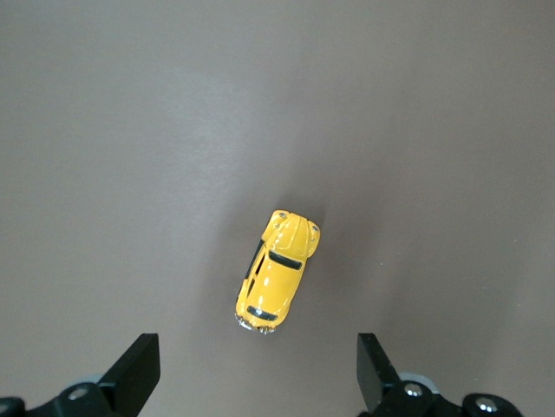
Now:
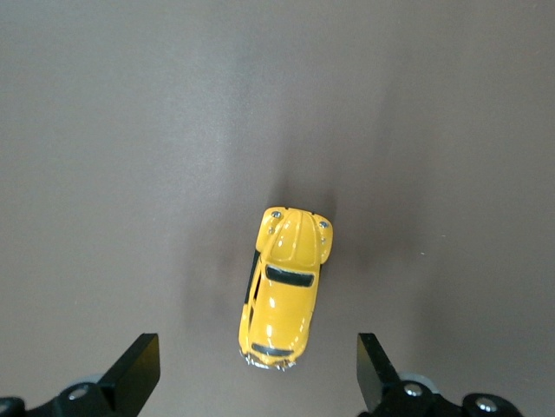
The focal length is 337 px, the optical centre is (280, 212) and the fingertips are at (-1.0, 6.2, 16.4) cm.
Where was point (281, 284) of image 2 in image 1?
[278, 264]
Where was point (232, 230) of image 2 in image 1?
[246, 222]
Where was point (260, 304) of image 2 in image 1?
[260, 277]
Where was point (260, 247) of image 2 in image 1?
[266, 236]
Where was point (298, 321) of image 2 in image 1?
[284, 297]
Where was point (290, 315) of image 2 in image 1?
[279, 289]
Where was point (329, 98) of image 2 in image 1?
[334, 136]
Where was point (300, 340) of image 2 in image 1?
[282, 311]
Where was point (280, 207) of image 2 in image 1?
[285, 210]
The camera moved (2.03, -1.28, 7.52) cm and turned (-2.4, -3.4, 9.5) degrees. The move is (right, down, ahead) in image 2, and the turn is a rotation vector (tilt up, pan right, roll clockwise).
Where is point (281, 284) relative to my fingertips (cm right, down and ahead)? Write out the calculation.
Match in image 1: (278, 264)
Lens distortion: small
Corrected for the turn = (278, 264) rotated by (2.4, 3.4, -9.5) degrees = (305, 248)
Shift in y = 248 - 284 = -36 px
Pixels from centre = 248 - 212 = 36 px
Depth = (focal length * move down - pixels from centre * move ahead) / shift = (337 * (-1.28) - 36 * 7.52) / (-36) = (-431.36 - 270.72) / (-36) = -702.08 / (-36) = 19.5 cm
Right of the camera = (x - centre x) * depth / focal length = (281 - 280) * 19.5 / 337 = 0.1 cm
Down from the camera = (y - centre y) * depth / focal length = (284 - 212) * 19.5 / 337 = 4.2 cm
Offset = (right, down, depth) - fingertips = (0.1, 4.2, 19.5) - (-1.0, 6.2, 16.4) = (1.1, -2.0, 3.1) cm
Is that point where the fingertips would close? no
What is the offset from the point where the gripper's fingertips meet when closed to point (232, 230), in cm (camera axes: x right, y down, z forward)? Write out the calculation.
Match in image 1: (246, 222)
Lens distortion: small
Corrected for the turn = (246, 222) rotated by (2.4, 3.4, -9.5) degrees = (267, 212)
Shift in x = 267 - 232 = 35 px
Pixels from centre = 267 - 280 = -13 px
Depth = (focal length * move right - pixels from centre * move ahead) / shift = (337 * 2.03 - (-13) * 7.52) / 35 = (684.11 - (-97.76)) / 35 = 781.87 / 35 = 22.3 cm
Right of the camera = (x - centre x) * depth / focal length = (232 - 280) * 22.3 / 337 = -3.2 cm
Down from the camera = (y - centre y) * depth / focal length = (230 - 212) * 22.3 / 337 = 1.2 cm
Offset = (right, down, depth) - fingertips = (-3.2, 1.2, 22.3) - (-1.0, 6.2, 16.4) = (-2.2, -5.0, 5.9) cm
Is that point where the fingertips would close? no
